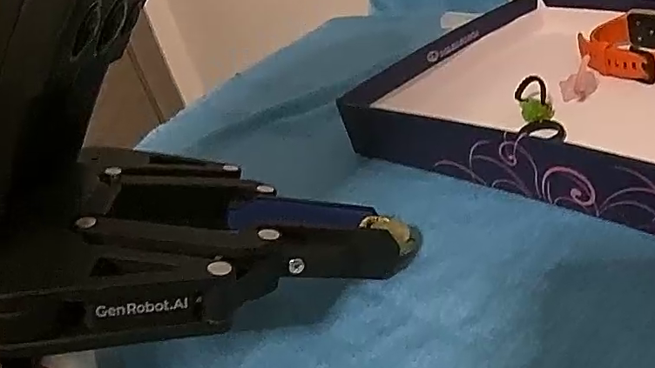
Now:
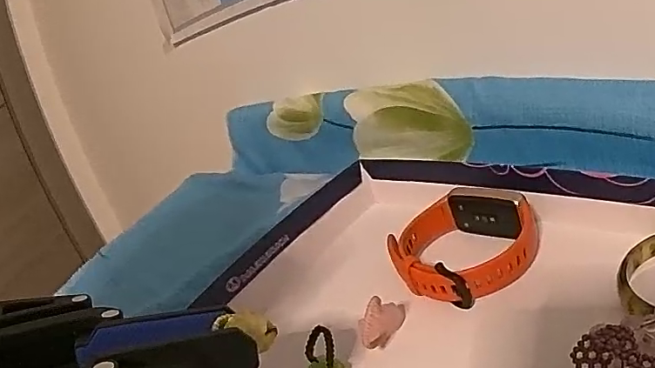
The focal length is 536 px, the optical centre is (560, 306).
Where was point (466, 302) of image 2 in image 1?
[650, 78]
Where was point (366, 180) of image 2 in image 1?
[540, 6]
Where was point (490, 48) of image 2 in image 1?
out of view
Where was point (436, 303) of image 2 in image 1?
[621, 80]
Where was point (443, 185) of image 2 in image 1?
[617, 11]
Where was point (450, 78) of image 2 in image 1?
out of view
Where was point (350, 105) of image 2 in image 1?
out of view
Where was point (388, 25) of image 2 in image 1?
out of view
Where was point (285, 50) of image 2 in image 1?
out of view
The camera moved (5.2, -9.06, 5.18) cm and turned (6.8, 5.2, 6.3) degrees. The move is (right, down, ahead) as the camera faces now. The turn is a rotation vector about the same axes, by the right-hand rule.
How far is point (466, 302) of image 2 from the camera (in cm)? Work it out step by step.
Match in image 1: (650, 78)
Lens distortion: too large to triangulate
Depth by eye ≈ 22.6 cm
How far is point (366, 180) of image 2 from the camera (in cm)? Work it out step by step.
Match in image 1: (540, 6)
Lens distortion: too large to triangulate
Depth by eye ≈ 30.7 cm
